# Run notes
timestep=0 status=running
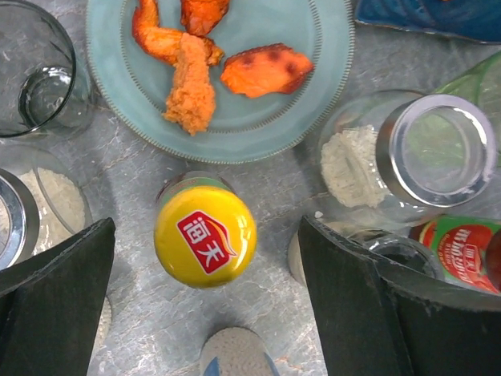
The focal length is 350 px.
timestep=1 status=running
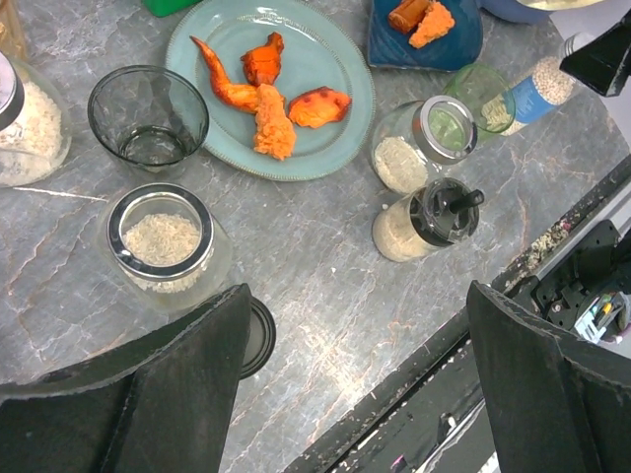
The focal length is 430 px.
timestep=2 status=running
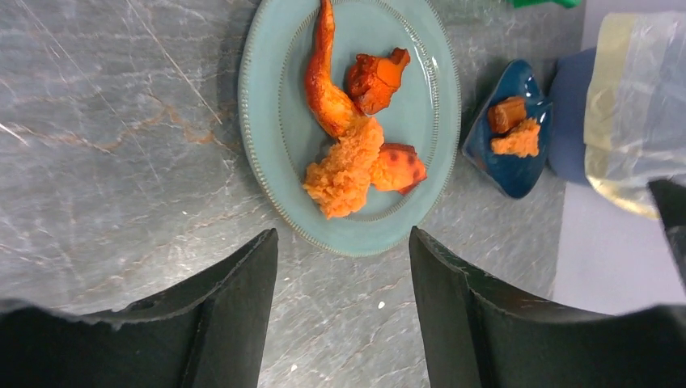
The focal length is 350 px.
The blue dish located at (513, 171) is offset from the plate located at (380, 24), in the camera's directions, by 18.2 cm to the right, 10.4 cm down and 16.5 cm forward.
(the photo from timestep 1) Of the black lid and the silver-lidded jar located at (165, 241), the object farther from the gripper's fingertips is the silver-lidded jar.
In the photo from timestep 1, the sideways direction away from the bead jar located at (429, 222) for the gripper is left.
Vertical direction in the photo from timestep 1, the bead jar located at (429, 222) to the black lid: down.
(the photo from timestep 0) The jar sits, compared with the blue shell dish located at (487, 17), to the left in the photo.
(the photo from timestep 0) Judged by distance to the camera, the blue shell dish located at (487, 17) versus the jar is farther.
